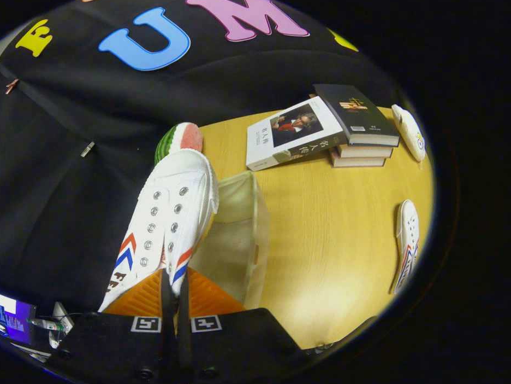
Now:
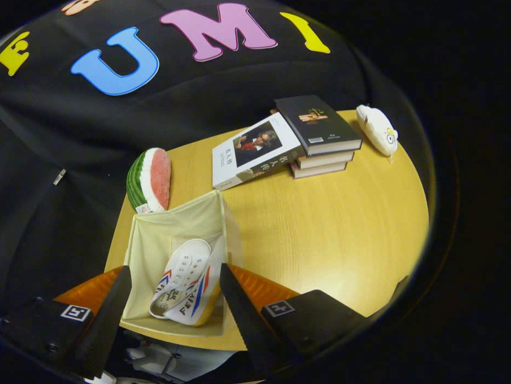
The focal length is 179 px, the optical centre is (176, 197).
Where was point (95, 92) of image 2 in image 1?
[124, 67]
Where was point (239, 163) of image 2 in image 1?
[276, 143]
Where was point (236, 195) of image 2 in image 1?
[271, 177]
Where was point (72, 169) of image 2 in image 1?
[101, 142]
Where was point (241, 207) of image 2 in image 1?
[274, 192]
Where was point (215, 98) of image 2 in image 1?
[252, 77]
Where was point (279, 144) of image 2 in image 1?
[320, 128]
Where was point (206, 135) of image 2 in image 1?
[240, 114]
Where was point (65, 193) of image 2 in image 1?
[92, 165]
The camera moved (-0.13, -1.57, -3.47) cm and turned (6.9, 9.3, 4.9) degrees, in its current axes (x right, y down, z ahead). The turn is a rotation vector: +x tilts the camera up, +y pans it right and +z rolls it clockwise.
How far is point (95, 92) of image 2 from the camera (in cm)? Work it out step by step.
Same point in image 1: (124, 67)
Lens distortion: too large to triangulate
Depth ≈ 59.5 cm
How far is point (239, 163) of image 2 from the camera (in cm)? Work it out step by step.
Same point in image 1: (276, 143)
Lens distortion: too large to triangulate
Depth ≈ 45.9 cm
